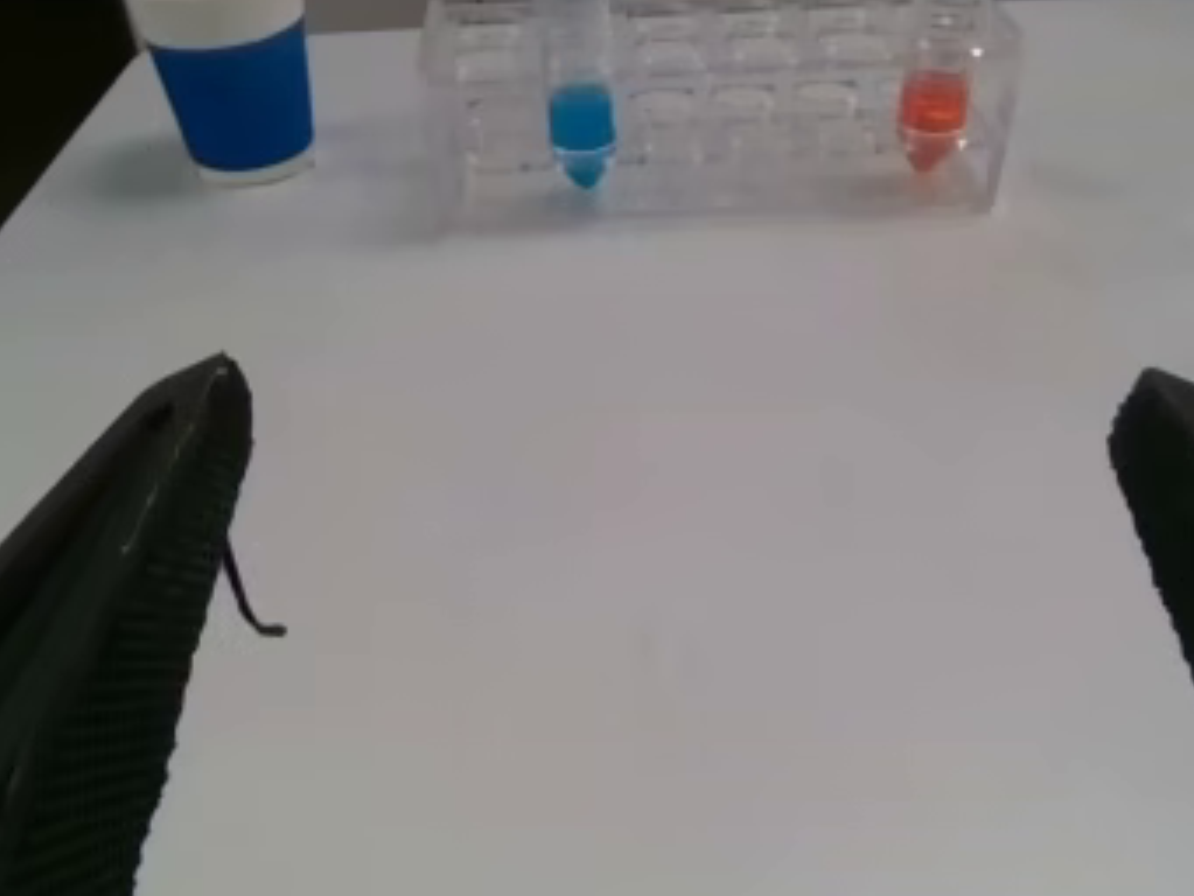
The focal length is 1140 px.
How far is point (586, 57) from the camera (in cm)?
45.4
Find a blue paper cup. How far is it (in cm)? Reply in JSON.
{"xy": [218, 5], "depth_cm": 46.3}
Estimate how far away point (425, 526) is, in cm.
35.1
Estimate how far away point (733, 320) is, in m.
0.426
